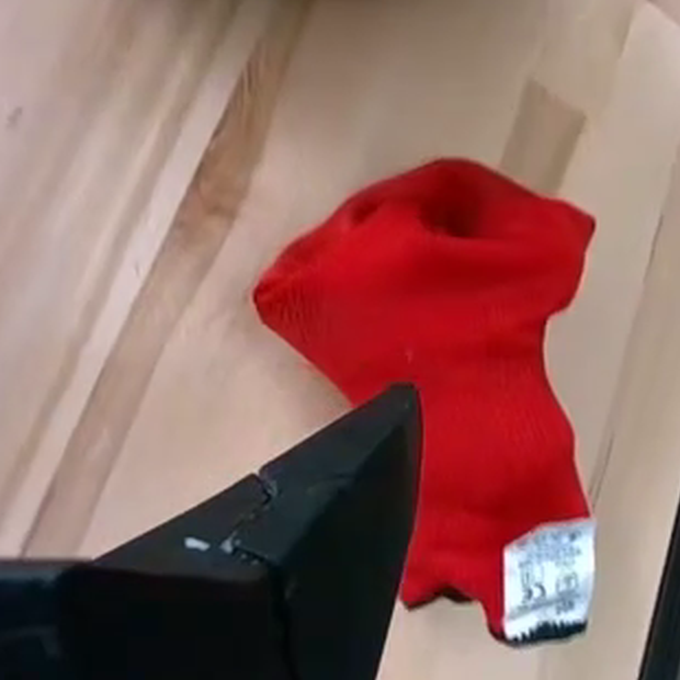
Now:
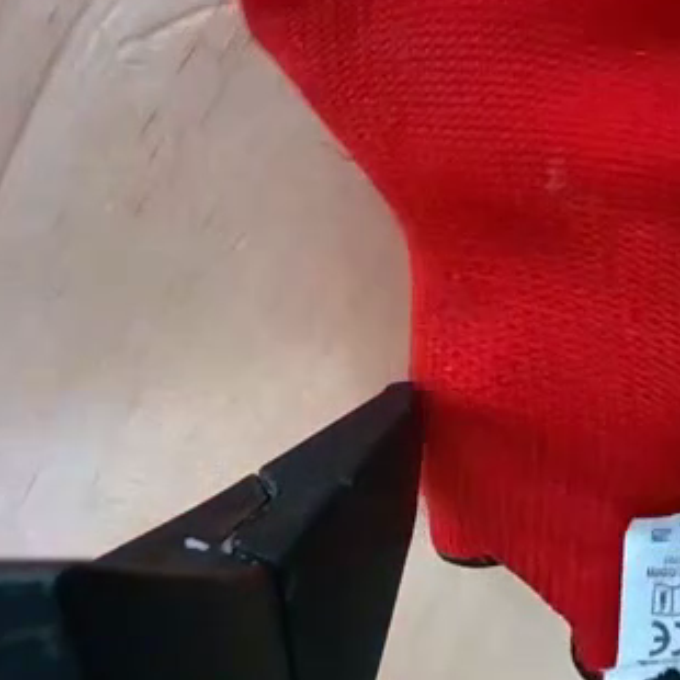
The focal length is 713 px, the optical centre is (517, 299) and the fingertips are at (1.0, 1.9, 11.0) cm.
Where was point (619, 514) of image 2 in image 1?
[498, 541]
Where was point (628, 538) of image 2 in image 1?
[505, 553]
